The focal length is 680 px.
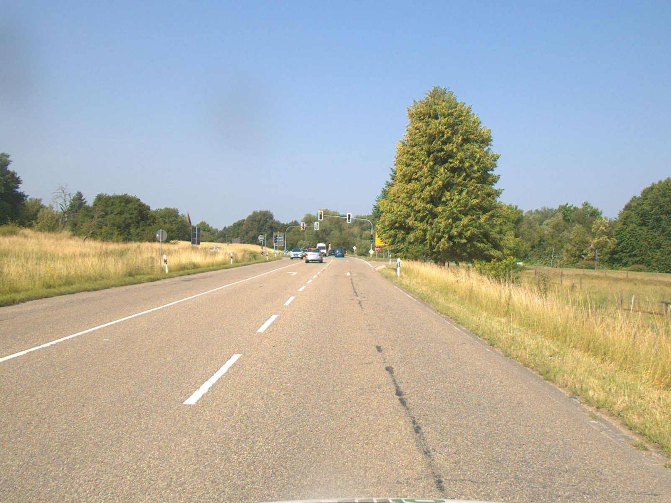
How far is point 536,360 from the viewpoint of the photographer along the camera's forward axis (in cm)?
932

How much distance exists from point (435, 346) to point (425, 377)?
2809 mm

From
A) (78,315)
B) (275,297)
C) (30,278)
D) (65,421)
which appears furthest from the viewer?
(30,278)

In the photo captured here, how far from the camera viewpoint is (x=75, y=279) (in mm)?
27035

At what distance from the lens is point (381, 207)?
53.8 m

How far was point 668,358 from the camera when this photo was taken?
9709 mm

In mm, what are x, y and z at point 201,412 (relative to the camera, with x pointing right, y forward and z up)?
(-1236, 6279, -1409)

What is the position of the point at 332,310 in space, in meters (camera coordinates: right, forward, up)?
(-0.06, 16.85, -1.40)

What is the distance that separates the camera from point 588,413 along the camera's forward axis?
639cm

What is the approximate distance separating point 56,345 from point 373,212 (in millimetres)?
51225

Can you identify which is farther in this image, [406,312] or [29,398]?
[406,312]

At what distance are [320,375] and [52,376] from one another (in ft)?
10.3

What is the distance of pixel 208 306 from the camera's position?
1757 centimetres

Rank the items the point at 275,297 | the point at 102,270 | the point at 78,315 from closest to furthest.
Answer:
the point at 78,315 → the point at 275,297 → the point at 102,270

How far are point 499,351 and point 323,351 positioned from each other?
2.76 m

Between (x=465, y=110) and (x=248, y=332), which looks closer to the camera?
(x=248, y=332)

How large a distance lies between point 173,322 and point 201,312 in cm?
223

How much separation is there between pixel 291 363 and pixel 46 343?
13.4ft

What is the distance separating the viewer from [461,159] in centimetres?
5112

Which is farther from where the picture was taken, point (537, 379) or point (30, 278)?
point (30, 278)

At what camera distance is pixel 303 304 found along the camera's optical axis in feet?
60.9

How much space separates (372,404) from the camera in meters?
6.67

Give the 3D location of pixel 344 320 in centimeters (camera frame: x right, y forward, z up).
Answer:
(21, 1440, -141)
